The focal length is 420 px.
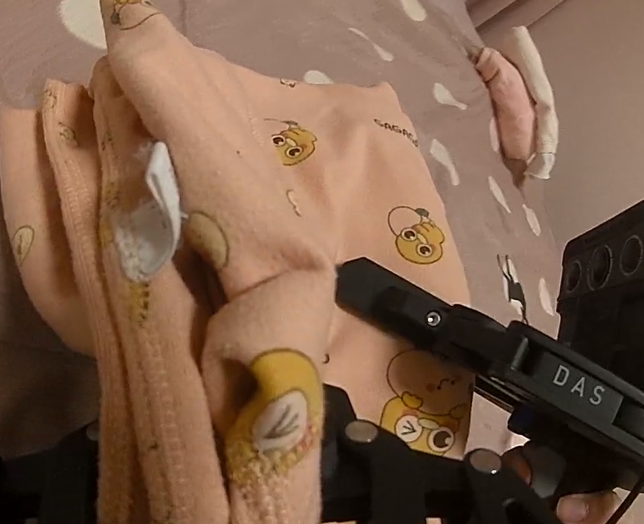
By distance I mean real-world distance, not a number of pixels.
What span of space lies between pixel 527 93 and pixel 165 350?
80.4cm

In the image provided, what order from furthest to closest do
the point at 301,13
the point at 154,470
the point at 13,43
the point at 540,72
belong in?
1. the point at 540,72
2. the point at 301,13
3. the point at 13,43
4. the point at 154,470

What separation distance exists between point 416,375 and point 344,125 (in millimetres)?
110

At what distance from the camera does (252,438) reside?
0.212ft

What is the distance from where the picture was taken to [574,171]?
1.15 meters

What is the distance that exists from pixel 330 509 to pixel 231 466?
23 millimetres

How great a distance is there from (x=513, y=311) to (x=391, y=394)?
1.284ft

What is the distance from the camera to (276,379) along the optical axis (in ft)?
0.22

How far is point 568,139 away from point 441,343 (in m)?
1.40

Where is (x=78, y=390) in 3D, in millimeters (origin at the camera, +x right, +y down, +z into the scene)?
(-79, 45, 117)

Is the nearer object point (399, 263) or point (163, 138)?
point (163, 138)

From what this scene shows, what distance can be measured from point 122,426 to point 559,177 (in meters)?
1.41

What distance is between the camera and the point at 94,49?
0.17 meters

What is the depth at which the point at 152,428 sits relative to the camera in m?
0.07

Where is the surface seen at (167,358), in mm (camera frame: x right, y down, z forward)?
(-27, 18, 70)

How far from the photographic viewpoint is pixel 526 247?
2.049 feet

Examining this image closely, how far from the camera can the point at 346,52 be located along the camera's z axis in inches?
15.26

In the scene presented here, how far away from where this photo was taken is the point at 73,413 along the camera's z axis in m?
0.11

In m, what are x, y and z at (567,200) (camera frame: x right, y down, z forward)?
(0.791, -0.181, 1.145)

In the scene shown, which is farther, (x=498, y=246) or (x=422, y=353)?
(x=498, y=246)

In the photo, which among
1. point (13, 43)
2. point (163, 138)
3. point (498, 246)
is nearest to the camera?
point (163, 138)

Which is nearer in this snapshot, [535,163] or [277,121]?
[277,121]

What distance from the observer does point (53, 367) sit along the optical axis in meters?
0.11
